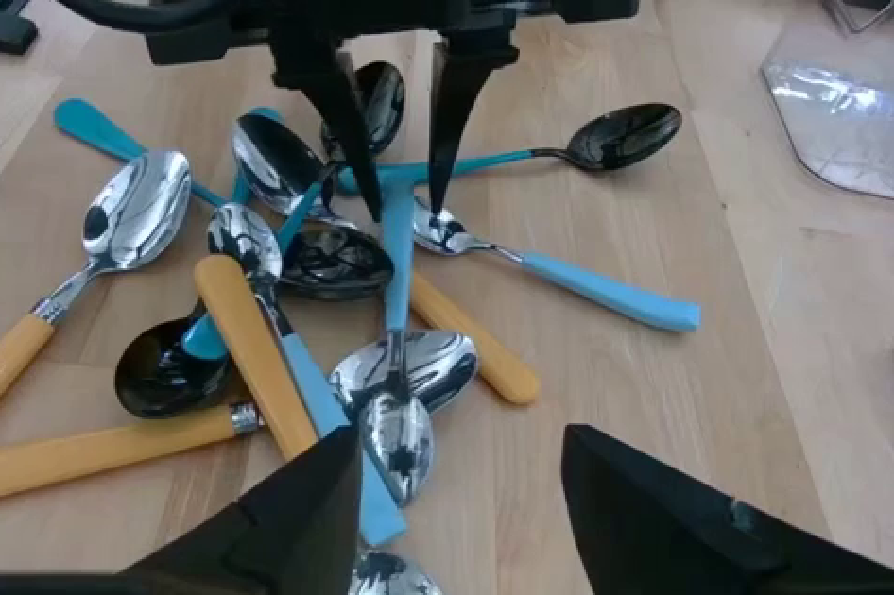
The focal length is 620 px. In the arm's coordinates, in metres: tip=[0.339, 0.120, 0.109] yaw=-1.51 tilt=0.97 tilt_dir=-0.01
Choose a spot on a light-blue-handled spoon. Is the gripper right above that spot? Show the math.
Light-blue-handled spoon: at (397, 284)
Spot straight below the gripper: (398, 589)
Error right in the image: about -0.003 m
Error up in the image: about 0.120 m
Image right, in the arm's axes = (cos(yaw), sin(yaw)) = (cos(-1.51), sin(-1.51)) = (0.061, -0.998)
Image up, in the arm's axes = (-sin(yaw), cos(yaw)) = (0.998, 0.061)
Move = error right * image right + error up * image up = -0.003 * (0.061, -0.998) + 0.120 * (0.998, 0.061) = (0.120, 0.010) m
Target = tip + move = (0.339, 0.120) + (0.120, 0.010) = (0.459, 0.130) m
Distance to move = sqrt(0.120^2 + 0.010^2) = 0.120 m
Lined up (within 0.02 m)? 0.120 >= 0.02, so no
